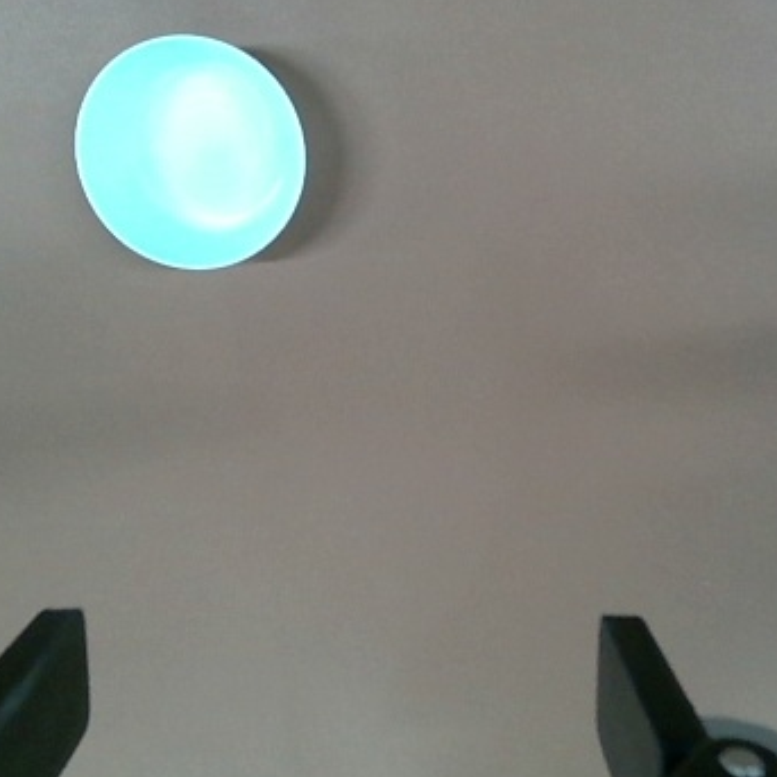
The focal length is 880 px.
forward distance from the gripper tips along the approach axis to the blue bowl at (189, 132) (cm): 33.9
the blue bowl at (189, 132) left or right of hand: left
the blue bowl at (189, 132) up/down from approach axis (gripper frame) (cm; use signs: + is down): -12.3
